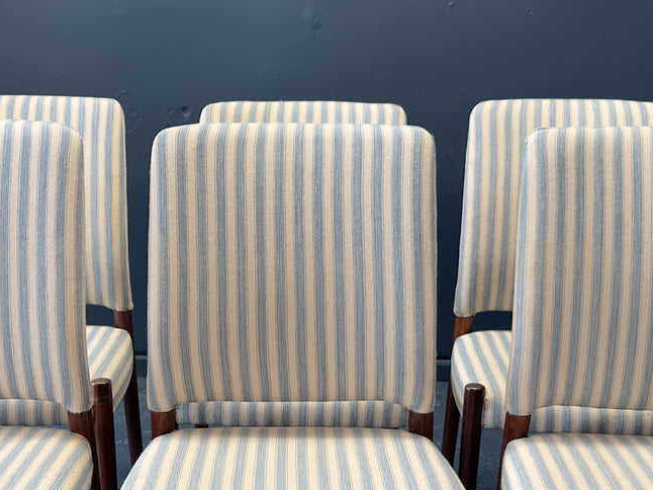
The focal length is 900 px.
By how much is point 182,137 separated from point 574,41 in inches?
73.4

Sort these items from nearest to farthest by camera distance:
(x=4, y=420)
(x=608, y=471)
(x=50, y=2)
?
(x=608, y=471) → (x=4, y=420) → (x=50, y=2)

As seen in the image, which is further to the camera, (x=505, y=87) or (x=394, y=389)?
(x=505, y=87)

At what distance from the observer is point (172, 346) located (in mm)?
1389

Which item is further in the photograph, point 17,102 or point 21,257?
point 17,102

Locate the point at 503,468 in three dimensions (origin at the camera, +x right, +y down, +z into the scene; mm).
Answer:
(263, 332, 1319)

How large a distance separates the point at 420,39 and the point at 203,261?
1704mm

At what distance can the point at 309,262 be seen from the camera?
1.42 meters

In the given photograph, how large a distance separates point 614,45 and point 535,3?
0.92ft

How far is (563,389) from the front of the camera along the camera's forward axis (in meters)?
1.40

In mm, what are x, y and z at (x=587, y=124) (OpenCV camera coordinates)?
(597, -271, 2127)

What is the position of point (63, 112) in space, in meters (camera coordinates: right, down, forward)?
(-0.60, -0.30, 2.05)

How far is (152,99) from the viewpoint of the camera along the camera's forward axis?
291cm

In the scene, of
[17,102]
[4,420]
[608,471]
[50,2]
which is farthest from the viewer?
[50,2]

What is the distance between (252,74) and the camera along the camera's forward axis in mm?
2906

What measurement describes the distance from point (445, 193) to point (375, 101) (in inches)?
14.6

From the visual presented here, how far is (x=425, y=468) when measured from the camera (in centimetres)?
128

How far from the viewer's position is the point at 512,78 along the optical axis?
293 cm

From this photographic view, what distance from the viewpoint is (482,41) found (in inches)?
114

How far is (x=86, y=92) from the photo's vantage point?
9.54 feet

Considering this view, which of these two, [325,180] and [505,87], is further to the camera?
[505,87]

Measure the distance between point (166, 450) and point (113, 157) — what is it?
0.89 m

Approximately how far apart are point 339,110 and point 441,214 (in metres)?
0.85
